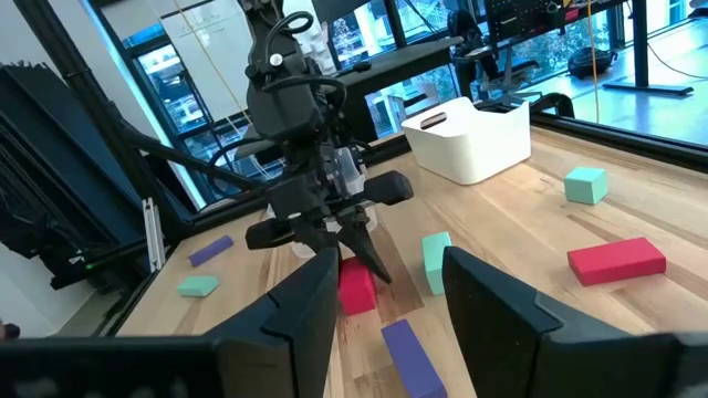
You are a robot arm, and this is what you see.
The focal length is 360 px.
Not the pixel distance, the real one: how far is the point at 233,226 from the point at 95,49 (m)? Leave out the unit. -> 2.646
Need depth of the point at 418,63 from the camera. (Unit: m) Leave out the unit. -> 1.106
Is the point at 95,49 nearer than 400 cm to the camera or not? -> Yes.
